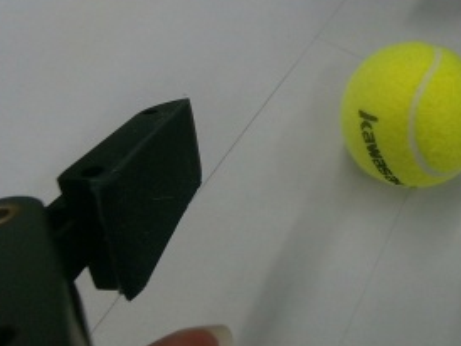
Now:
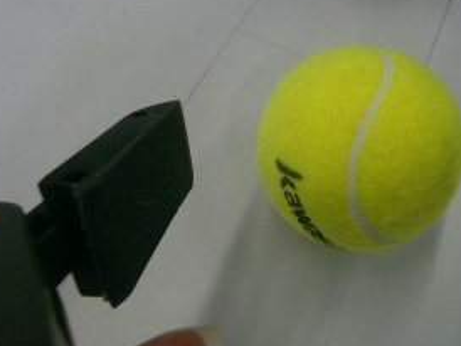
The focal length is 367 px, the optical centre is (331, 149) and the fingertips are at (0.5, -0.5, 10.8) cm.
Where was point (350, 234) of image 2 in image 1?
[406, 161]
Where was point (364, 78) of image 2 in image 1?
[421, 58]
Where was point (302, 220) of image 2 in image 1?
[373, 154]
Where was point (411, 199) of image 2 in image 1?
[450, 137]
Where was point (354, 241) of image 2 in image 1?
[408, 168]
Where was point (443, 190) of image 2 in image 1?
out of view
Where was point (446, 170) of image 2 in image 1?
out of view
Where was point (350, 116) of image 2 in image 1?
[412, 80]
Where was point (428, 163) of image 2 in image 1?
out of view
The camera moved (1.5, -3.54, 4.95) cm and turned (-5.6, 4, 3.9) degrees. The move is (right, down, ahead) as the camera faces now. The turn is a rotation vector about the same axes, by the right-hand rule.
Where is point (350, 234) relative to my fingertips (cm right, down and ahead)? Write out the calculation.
Match in image 1: (406, 161)
Lens distortion: small
Corrected for the turn = (406, 161) rotated by (5.6, -4, -3.9) degrees = (379, 121)
Parallax in y = 121 - 234 = -113 px
Pixels from centre = 121 - 149 = -28 px
Depth = (focal length * move down - pixels from centre * move ahead) / parallax = (367 * (-3.54) - (-28) * 4.95) / (-113) = (-1299.18 - (-138.6)) / (-113) = -1160.58 / (-113) = 10.3 cm
Right of the camera = (x - centre x) * depth / focal length = (350 - 331) * 10.3 / 367 = 0.5 cm
Down from the camera = (y - centre y) * depth / focal length = (234 - 149) * 10.3 / 367 = 2.4 cm
From the fingertips = (right, down, depth) - fingertips = (0.5, 2.4, 10.3) - (0.5, -0.5, 10.8) = (0.0, 2.9, -0.5) cm
Would closing now pinch that exact spot? no
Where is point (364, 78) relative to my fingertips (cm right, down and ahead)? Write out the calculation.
Match in image 1: (421, 58)
Lens distortion: small
Corrected for the turn = (421, 58) rotated by (5.6, -4, -3.9) degrees = (389, 15)
Parallax in y = 15 - 78 = -63 px
Pixels from centre = 15 - 149 = -134 px
Depth = (focal length * move down - pixels from centre * move ahead) / parallax = (367 * (-3.54) - (-134) * 4.95) / (-63) = (-1299.18 - (-663.3)) / (-63) = -635.88 / (-63) = 10.1 cm
Right of the camera = (x - centre x) * depth / focal length = (364 - 331) * 10.1 / 367 = 0.9 cm
Down from the camera = (y - centre y) * depth / focal length = (78 - 149) * 10.1 / 367 = -2.0 cm
From the fingertips = (right, down, depth) - fingertips = (0.9, -2.0, 10.1) - (0.5, -0.5, 10.8) = (0.4, -1.5, -0.7) cm
Would closing now pinch that exact spot? maybe
